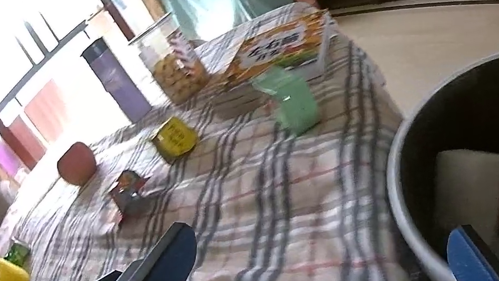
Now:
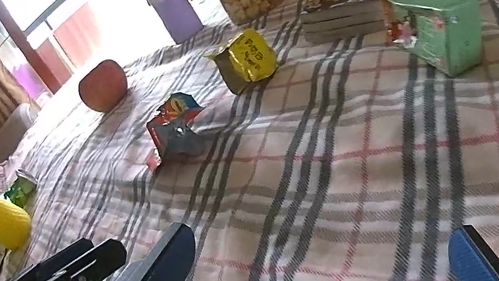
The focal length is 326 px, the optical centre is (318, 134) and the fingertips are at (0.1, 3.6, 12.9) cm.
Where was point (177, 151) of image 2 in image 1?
[133, 210]
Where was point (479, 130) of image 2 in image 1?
[301, 172]
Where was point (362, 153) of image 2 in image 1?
[235, 197]
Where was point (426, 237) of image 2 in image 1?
[266, 244]
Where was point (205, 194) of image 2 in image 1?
[151, 236]
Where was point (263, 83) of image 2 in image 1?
[186, 155]
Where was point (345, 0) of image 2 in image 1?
[240, 83]
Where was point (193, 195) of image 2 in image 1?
[144, 238]
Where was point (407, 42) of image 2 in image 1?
[275, 113]
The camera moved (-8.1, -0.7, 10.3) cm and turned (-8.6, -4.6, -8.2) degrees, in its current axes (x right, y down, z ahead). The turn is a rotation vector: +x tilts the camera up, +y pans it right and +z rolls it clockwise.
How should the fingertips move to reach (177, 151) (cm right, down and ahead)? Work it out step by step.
In image 1: (133, 210)
Lens distortion: too large to triangulate
Estimated depth ≈ 24.9 cm
Right of the camera ≈ -11.6 cm
Down from the camera ≈ 1.4 cm
From the fingertips = (right, down, depth) - fingertips = (-11.6, 1.4, 24.9) - (0.1, 3.6, 12.9) = (-11.7, -2.2, 12.0) cm
Between the fingers? no
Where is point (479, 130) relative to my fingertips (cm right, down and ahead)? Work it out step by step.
In image 1: (301, 172)
Lens distortion: too large to triangulate
Estimated depth ≈ 16.1 cm
Right of the camera ≈ 8.7 cm
Down from the camera ≈ -0.2 cm
From the fingertips = (right, down, depth) - fingertips = (8.7, -0.2, 16.1) - (0.1, 3.6, 12.9) = (8.6, -3.8, 3.2) cm
Between the fingers? no
